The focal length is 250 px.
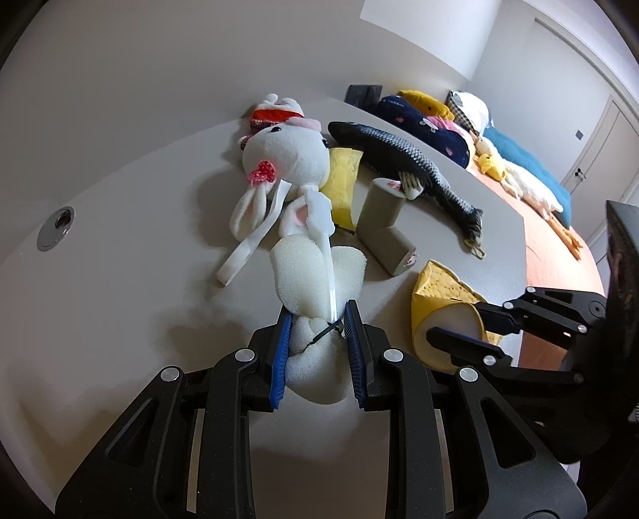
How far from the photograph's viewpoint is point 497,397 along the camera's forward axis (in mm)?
51

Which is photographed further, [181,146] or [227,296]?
[181,146]

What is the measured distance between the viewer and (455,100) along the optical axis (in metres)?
1.319

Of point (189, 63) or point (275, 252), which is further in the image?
point (189, 63)

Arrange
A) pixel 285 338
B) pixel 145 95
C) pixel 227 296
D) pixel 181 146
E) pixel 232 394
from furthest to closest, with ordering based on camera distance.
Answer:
pixel 181 146 → pixel 145 95 → pixel 227 296 → pixel 285 338 → pixel 232 394

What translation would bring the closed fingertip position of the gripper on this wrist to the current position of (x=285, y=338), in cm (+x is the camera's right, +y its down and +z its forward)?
(-1.3, -0.2, -3.8)

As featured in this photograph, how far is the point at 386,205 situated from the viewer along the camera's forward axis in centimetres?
19.0

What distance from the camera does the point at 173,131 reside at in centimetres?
26.1

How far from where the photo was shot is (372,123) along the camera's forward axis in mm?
435

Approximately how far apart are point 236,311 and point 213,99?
29.9 centimetres

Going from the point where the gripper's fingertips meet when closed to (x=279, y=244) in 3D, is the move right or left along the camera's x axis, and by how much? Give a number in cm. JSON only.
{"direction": "left", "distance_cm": 1.8}

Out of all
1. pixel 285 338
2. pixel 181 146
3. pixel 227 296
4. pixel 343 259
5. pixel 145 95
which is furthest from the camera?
pixel 181 146

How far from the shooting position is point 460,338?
0.126 m

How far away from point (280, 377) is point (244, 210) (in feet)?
0.440

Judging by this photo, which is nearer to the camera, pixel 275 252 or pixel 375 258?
pixel 275 252

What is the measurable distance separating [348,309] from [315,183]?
0.132 m

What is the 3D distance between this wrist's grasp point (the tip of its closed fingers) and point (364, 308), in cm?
6.4

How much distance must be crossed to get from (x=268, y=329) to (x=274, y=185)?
0.124 m

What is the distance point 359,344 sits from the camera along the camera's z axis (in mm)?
84

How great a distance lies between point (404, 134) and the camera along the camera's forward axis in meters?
0.441

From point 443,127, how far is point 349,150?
550 millimetres

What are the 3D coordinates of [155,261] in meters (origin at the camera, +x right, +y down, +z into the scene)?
(-0.134, 0.006, 0.168)

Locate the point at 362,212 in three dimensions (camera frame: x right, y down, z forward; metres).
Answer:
(0.037, -0.036, 0.211)

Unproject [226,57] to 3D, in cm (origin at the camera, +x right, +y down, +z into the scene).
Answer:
(-12.8, -26.8, 23.7)

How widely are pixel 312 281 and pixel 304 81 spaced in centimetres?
44.0

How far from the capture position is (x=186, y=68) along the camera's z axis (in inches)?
8.15

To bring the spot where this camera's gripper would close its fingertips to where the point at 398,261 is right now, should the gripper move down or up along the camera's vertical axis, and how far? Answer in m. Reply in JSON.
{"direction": "up", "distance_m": 0.029}
